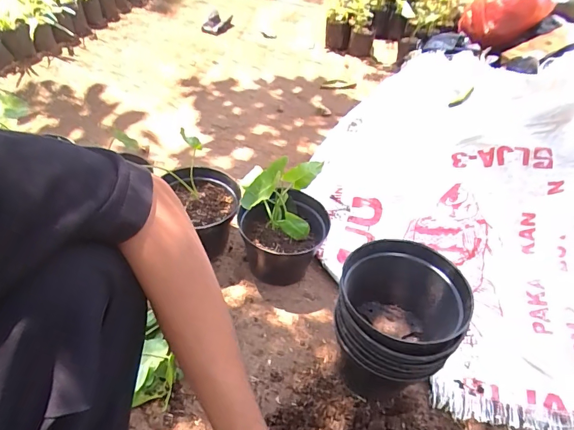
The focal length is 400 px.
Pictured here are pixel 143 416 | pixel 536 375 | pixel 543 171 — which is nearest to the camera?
pixel 143 416

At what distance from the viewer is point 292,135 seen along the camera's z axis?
1.174 meters

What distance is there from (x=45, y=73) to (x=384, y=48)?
1312 millimetres

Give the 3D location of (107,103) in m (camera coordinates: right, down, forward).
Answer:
(-0.512, -0.320, 1.155)

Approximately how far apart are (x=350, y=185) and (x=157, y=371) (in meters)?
0.617

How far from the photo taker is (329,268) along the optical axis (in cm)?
84.6

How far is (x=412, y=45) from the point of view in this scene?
1609mm

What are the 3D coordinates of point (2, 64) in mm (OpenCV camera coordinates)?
(-851, -450, 1208)

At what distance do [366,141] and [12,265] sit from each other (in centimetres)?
106.6

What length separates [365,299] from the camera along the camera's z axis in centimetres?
69.2

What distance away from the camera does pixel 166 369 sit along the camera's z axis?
650 millimetres

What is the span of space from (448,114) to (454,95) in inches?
5.40

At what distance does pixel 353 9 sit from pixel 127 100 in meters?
0.851

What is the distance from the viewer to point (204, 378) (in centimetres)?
32.4

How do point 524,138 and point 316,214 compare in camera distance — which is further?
point 524,138

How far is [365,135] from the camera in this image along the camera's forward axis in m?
1.227

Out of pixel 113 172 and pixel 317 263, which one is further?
pixel 317 263

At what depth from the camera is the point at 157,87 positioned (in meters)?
1.254

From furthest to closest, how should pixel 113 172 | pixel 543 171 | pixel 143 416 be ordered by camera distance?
pixel 543 171, pixel 143 416, pixel 113 172

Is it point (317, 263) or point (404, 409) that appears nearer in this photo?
point (404, 409)

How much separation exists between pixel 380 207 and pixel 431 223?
0.414 ft

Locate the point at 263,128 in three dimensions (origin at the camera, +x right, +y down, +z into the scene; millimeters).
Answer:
(-69, -253, 1172)

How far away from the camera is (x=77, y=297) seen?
0.883 feet
